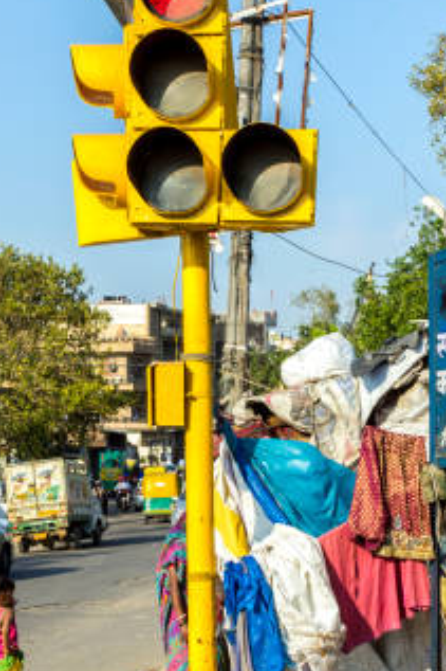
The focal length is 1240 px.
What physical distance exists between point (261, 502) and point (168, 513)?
112 feet

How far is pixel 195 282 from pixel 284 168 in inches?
28.4

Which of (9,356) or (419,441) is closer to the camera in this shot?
(419,441)

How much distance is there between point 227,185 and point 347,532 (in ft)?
8.86

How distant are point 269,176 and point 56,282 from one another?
52.9m

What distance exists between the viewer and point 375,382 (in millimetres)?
10630

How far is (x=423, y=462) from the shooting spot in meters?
7.64

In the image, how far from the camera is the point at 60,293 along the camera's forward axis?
58.2 m

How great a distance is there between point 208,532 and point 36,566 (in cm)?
2141

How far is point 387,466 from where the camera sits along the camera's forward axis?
7.48m

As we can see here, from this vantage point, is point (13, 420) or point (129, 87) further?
point (13, 420)

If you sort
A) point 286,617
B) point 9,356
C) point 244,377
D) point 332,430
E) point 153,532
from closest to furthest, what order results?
point 286,617
point 332,430
point 244,377
point 153,532
point 9,356

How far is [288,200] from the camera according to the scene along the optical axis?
5763mm

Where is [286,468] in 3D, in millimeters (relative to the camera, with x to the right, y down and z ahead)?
(424, 892, 8291)

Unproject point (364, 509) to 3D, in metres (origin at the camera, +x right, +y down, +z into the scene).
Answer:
(0.85, 1.04, 7.40)

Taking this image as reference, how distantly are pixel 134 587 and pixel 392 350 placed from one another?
11153 millimetres

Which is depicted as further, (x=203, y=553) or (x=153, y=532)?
(x=153, y=532)

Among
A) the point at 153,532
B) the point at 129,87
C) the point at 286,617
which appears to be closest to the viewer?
the point at 129,87

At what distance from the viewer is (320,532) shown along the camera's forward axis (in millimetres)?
8247

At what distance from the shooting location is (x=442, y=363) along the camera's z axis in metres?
6.99

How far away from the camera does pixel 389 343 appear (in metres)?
11.3

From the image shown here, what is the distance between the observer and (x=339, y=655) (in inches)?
283

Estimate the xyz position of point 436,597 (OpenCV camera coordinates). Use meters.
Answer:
(1.22, 1.50, 7.05)
